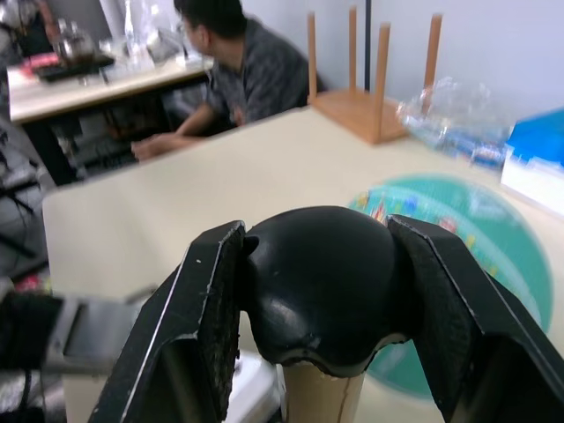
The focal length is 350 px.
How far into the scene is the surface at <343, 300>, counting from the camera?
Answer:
7.1 centimeters
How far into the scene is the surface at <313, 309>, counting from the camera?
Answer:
7.0 centimeters
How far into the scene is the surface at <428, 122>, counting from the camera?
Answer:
66.5 centimeters
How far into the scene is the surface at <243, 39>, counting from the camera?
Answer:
110.0 centimeters
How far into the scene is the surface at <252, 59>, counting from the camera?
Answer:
109.3 centimeters
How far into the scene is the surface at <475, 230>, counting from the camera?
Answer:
22.6 centimeters
